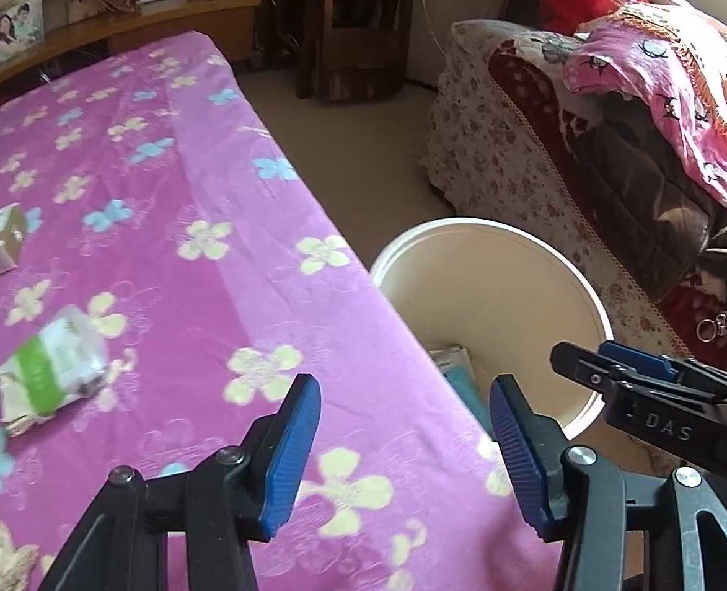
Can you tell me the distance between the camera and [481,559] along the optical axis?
144 mm

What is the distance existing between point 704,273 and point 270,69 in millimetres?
1716

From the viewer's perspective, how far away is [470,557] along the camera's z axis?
145mm

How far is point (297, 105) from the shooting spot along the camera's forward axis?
1258 millimetres

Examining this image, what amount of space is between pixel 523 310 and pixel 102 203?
1.581ft

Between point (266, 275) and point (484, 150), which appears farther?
point (484, 150)

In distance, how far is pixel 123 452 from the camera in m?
0.153

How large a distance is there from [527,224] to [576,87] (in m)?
0.307

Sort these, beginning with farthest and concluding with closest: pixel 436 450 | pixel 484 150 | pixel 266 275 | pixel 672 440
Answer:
1. pixel 484 150
2. pixel 266 275
3. pixel 436 450
4. pixel 672 440

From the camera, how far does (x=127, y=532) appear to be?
5.3 centimetres

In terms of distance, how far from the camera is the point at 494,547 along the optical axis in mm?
148

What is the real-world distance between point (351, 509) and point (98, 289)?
7.97 inches

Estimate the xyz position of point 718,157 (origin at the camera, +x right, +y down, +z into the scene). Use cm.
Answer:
(57.7, -22.8, 38.7)

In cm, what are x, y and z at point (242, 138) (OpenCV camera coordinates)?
(-11.6, -14.4, 32.0)

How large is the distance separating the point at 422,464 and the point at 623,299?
1.790 feet

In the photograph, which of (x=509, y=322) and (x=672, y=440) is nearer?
(x=672, y=440)

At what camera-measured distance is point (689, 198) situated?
41.0 cm

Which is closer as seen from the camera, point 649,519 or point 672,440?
point 649,519

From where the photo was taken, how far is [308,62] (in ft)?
3.855

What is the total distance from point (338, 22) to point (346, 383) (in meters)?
1.484

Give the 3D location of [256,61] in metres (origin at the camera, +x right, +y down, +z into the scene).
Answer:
(-0.498, -1.016, 1.401)

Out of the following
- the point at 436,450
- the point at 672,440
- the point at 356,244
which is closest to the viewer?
the point at 672,440

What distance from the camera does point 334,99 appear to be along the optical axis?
125.8cm
